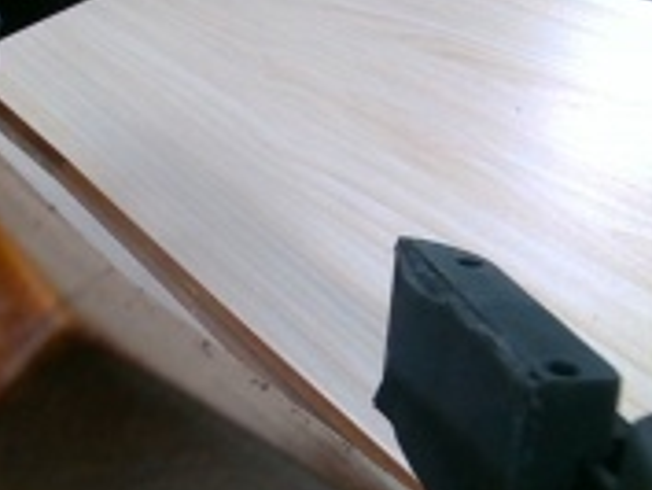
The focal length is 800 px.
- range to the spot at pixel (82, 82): 50 centimeters
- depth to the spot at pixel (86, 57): 53 centimeters
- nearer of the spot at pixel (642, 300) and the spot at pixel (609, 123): the spot at pixel (642, 300)
